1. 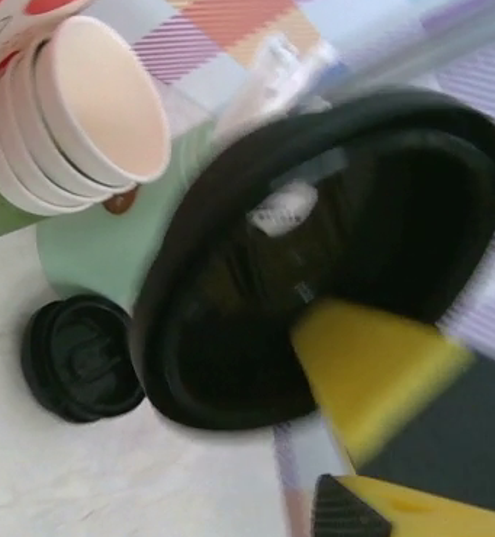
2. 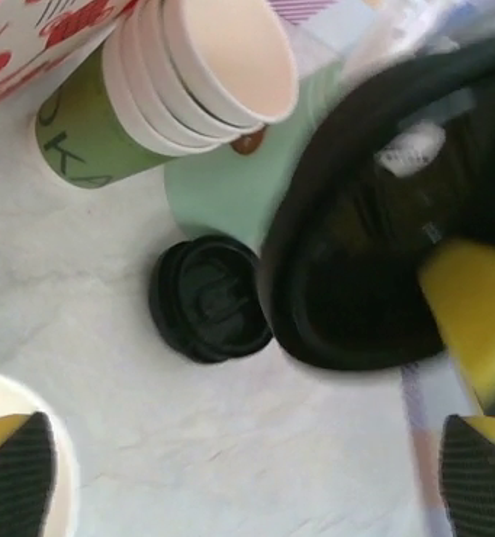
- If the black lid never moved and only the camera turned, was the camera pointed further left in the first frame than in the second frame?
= no
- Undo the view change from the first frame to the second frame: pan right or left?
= right
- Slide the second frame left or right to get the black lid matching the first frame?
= left
